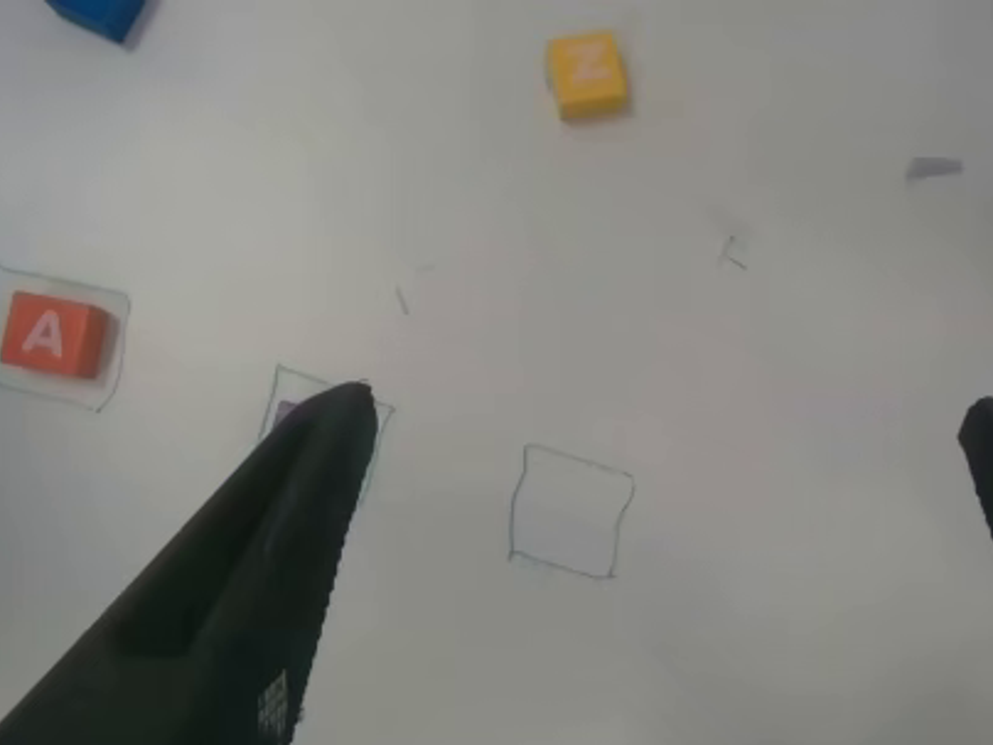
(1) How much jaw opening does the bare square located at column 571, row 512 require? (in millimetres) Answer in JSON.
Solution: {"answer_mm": 48}
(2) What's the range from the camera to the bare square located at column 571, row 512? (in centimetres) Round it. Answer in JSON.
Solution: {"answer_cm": 35}
